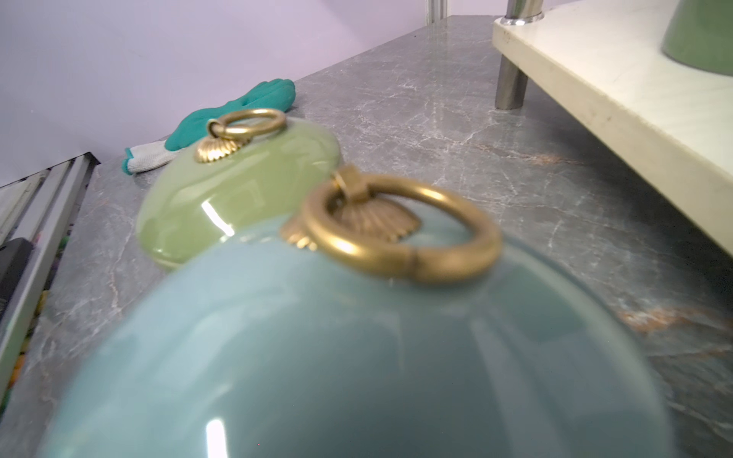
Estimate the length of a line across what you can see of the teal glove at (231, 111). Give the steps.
Real size: about 16.5 cm
Edge pixels: (172, 133), (294, 89)
Apparent size = sqrt((294 - 172)^2 + (133 - 89)^2) = 130 px
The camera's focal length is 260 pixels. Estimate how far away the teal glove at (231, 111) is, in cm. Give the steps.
Depth = focal length * real size / apparent size = 260 * 16.5 / 130 = 33.0 cm
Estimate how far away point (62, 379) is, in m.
0.140
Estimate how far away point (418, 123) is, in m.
0.260
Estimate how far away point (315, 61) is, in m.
0.495
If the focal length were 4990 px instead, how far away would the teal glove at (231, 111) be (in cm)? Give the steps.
Depth = focal length * real size / apparent size = 4990 * 16.5 / 130 = 633.3 cm
